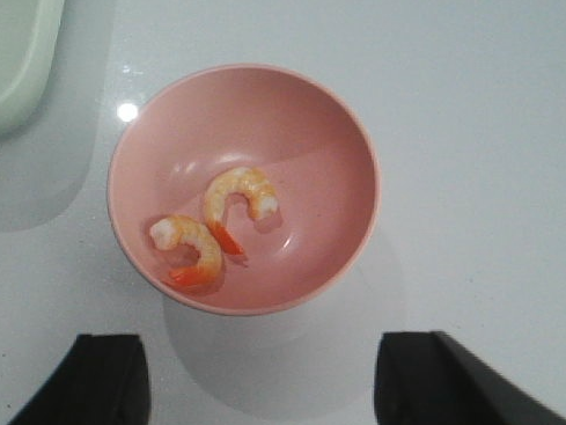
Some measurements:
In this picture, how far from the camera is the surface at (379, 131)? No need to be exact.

14 in

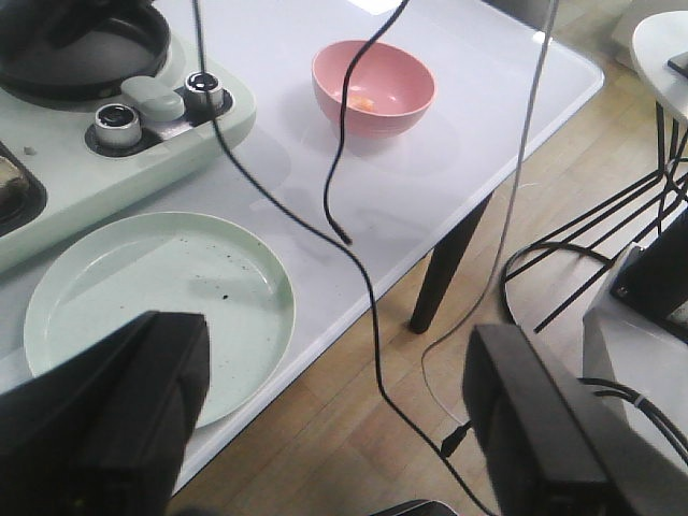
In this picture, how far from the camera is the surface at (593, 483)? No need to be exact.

3 in

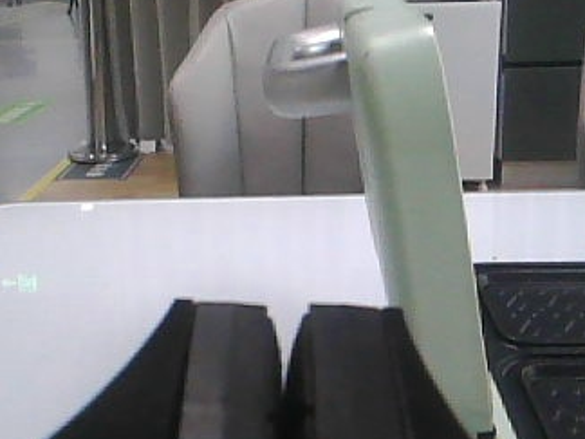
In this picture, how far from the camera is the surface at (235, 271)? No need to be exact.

30 in

